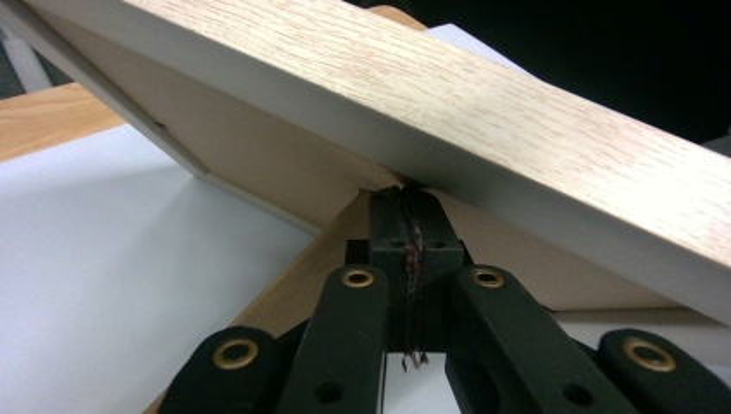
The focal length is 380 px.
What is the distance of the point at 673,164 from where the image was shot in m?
0.094

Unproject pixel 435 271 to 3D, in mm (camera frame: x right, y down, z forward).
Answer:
(14, 13, 76)

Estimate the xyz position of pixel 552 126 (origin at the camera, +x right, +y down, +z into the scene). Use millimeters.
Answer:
(48, -21, 96)

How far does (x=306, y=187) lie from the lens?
19.7 cm

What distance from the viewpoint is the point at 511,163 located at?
0.091 metres

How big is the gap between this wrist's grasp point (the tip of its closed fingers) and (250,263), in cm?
15.5

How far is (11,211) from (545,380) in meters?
0.311

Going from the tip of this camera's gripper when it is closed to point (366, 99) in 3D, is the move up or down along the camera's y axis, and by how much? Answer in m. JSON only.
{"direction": "up", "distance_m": 0.031}

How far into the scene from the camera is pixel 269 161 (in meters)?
0.188

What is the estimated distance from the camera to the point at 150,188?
26.3cm

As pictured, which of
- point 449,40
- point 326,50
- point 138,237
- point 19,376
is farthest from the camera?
point 449,40

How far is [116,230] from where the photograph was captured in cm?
23.9

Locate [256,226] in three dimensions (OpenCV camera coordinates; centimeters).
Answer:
(-7.6, 1.3, 25.8)

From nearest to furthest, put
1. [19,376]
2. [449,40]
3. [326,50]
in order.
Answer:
[326,50] → [19,376] → [449,40]

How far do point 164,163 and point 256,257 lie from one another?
10.8 cm

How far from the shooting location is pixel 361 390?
0.143 feet

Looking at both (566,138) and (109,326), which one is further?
(109,326)

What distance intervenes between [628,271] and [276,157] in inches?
5.69

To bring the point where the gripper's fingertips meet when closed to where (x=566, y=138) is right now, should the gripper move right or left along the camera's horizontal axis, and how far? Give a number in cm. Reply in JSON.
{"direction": "right", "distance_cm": 4.1}

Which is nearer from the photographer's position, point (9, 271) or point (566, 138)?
point (566, 138)

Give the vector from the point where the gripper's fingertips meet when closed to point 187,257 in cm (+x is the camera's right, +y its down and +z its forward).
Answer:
(-12.3, 2.4, 12.2)

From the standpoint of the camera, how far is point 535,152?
93mm

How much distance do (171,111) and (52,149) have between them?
0.511 feet

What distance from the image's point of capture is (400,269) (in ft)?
0.255

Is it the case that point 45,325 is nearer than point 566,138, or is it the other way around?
point 566,138

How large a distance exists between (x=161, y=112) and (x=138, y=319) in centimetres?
11.5
